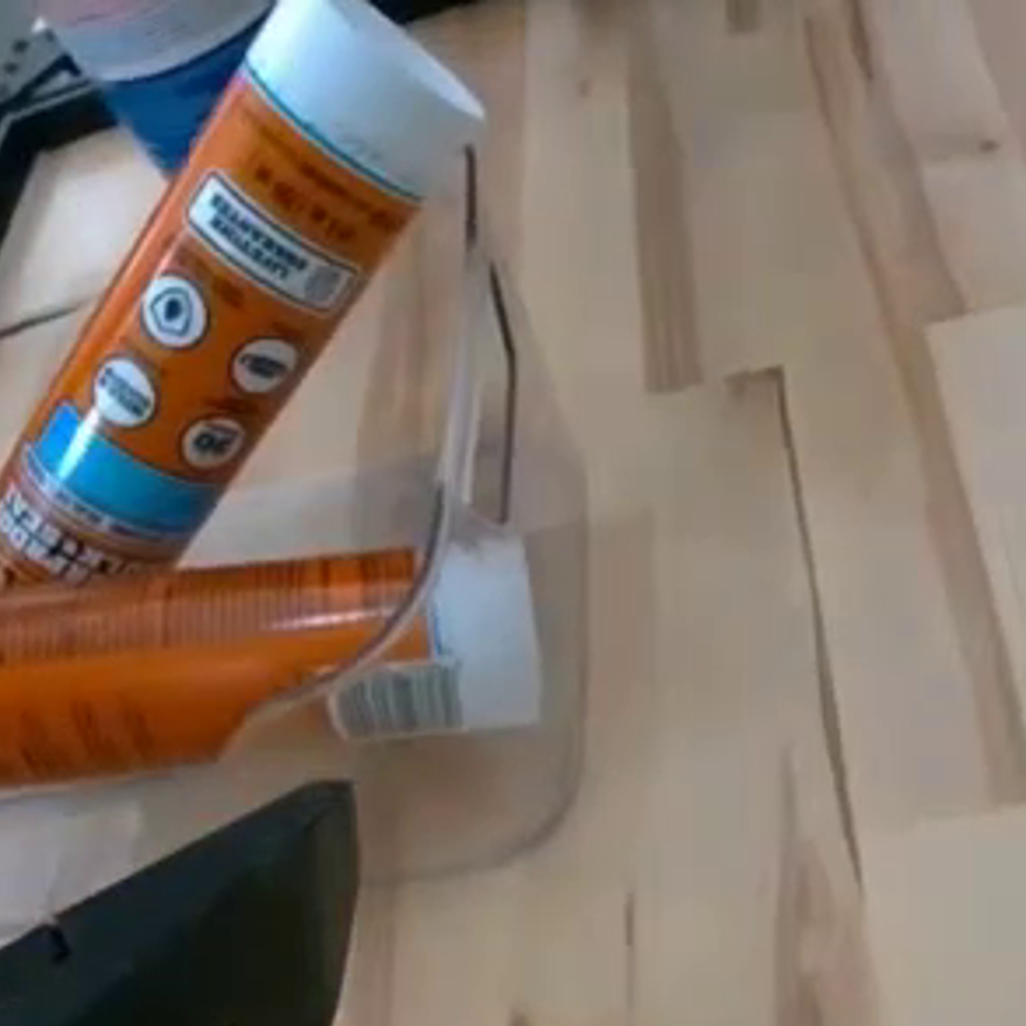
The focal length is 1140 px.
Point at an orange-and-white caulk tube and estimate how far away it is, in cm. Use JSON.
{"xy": [344, 120], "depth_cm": 24.2}
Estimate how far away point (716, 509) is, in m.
0.353
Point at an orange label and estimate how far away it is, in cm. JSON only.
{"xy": [50, 684], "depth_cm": 25.5}
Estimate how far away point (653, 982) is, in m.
0.281
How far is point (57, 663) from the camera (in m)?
0.256
